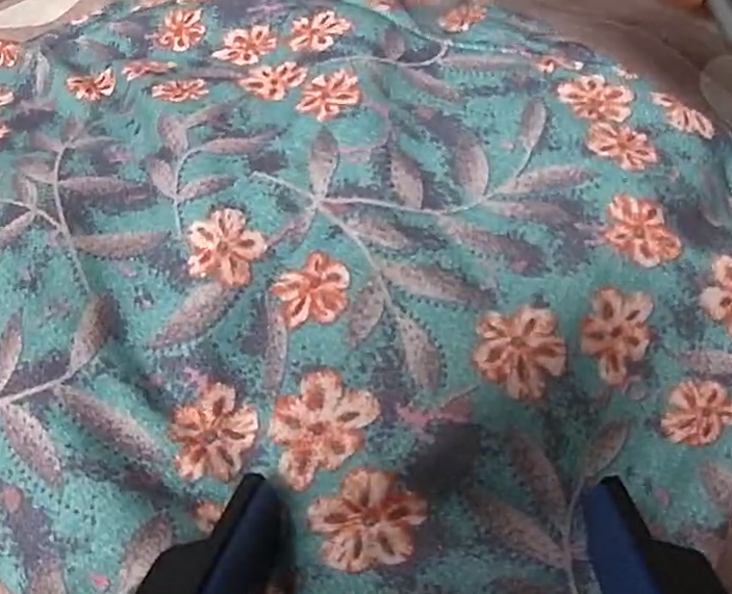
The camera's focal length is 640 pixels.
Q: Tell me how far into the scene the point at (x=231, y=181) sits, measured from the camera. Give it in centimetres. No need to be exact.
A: 15 cm
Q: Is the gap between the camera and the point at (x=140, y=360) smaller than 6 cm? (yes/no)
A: No
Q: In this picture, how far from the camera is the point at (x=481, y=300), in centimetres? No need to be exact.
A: 13 cm
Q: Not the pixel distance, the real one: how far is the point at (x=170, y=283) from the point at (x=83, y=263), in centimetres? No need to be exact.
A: 2 cm
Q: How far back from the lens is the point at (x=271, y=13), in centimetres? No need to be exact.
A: 21 cm
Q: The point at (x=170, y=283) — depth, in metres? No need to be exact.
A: 0.13 m
